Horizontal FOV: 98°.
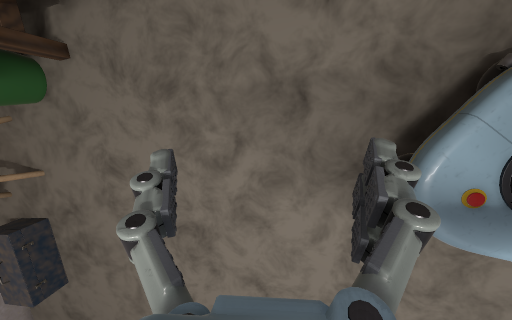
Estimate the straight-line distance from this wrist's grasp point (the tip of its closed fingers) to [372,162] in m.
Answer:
0.061

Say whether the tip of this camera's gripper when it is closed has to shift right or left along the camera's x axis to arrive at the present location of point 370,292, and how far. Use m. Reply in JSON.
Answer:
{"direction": "right", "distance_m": 0.022}

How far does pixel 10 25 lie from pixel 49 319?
165.7 cm

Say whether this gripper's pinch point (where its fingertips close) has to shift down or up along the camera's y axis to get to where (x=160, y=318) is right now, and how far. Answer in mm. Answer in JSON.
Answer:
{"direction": "down", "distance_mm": 33}

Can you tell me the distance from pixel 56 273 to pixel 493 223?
1852mm

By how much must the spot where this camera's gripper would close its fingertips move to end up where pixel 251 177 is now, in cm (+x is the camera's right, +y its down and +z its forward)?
(-2.5, 6.8, 75.5)

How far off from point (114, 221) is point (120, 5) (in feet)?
3.125

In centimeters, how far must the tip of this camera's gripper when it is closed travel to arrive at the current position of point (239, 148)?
74.6

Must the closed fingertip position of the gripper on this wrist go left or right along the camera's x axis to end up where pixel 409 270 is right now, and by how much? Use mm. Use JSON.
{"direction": "right", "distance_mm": 40}

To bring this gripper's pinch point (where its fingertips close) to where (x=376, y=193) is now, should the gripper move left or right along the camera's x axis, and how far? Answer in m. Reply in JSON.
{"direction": "right", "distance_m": 0.042}

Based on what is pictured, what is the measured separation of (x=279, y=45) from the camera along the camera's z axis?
2.538 ft

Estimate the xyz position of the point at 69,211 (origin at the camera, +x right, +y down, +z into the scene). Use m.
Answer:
(-0.970, 0.268, 1.169)

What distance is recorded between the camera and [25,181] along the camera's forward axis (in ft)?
3.918

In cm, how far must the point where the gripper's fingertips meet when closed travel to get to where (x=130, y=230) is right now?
8.4

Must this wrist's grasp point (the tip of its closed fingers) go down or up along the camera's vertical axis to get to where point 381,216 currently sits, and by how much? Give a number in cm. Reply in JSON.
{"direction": "down", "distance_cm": 2.1}

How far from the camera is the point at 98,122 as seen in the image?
1009 mm

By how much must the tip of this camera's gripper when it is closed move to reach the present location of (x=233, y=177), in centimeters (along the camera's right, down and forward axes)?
(-9.9, 6.9, 77.3)

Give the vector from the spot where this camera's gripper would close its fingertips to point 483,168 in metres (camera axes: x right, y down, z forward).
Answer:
(0.494, 0.016, 0.349)

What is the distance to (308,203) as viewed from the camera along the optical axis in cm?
87.1

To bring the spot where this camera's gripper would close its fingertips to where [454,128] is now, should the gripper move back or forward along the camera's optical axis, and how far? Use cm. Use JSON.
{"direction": "forward", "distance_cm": 35.9}
